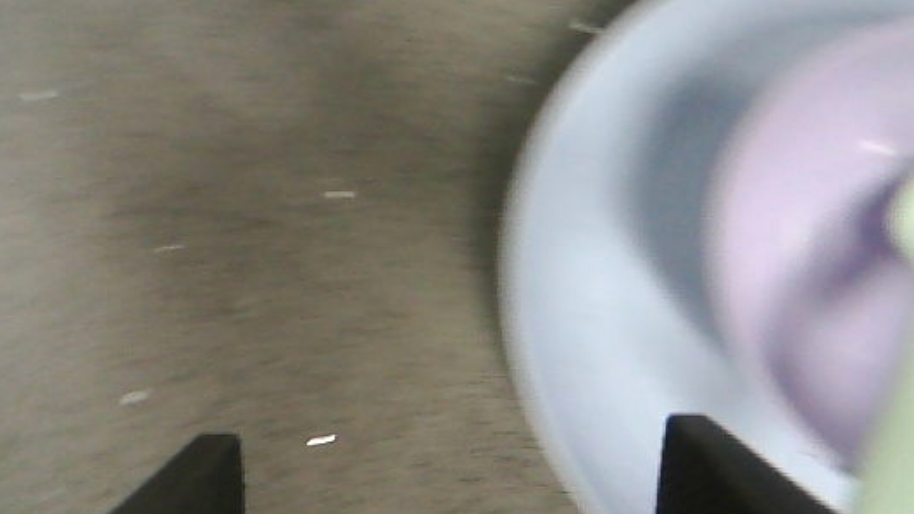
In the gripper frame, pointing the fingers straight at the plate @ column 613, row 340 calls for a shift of 56mm right and 55mm down.
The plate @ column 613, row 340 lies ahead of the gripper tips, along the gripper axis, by 152mm.
